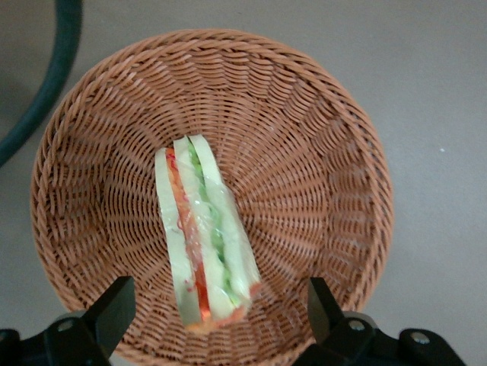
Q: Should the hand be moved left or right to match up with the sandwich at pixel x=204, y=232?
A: left
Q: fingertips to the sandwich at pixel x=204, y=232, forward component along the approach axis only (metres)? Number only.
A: 0.038
